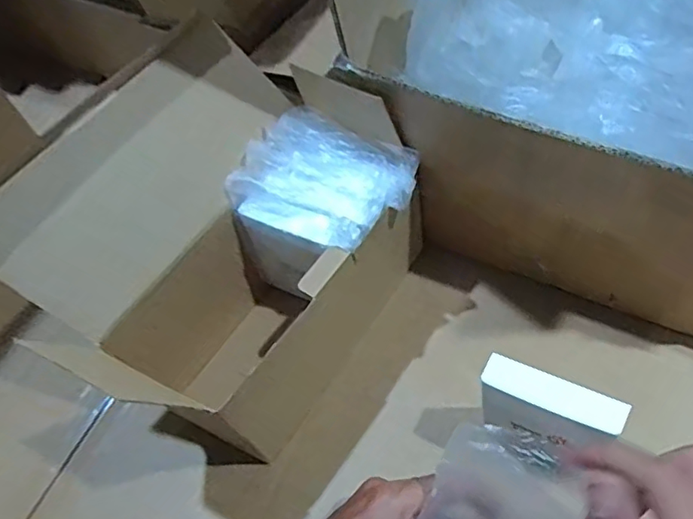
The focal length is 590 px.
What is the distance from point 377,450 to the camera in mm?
400

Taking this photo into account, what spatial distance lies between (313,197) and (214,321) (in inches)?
4.56

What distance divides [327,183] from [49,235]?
16.5cm

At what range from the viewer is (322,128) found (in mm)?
432

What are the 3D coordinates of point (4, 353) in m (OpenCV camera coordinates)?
(-0.245, 0.076, 0.491)

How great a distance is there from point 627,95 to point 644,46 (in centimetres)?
9.2

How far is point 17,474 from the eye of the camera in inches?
17.18

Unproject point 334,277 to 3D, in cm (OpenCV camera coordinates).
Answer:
(-0.5, 1.4, 38.3)

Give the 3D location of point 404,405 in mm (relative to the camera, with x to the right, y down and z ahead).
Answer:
(43, 106, 413)

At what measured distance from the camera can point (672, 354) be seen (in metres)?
0.399

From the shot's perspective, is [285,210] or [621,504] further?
[285,210]

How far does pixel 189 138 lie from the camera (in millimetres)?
450

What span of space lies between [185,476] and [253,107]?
0.274 metres

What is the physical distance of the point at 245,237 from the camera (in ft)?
1.446

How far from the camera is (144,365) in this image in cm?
40.8

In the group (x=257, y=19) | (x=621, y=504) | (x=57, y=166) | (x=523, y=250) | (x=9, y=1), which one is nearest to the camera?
(x=621, y=504)

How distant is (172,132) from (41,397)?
212 mm

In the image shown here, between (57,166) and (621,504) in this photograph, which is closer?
(621,504)

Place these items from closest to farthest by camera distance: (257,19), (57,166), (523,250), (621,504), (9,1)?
(621,504)
(57,166)
(523,250)
(257,19)
(9,1)

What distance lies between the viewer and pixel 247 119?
1.603 ft

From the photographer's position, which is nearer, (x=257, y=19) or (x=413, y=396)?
(x=413, y=396)

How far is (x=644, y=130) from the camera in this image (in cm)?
34.2

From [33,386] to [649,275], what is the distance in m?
0.448
